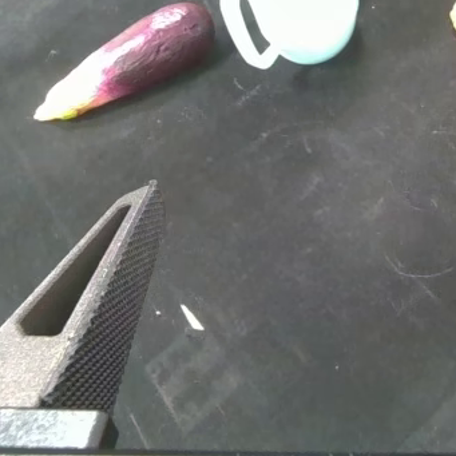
How far into the scene is the eggplant, counting from the camera?
32.9 cm
With the gripper opened to 2 cm, will the eggplant fit between the fingers?
nope
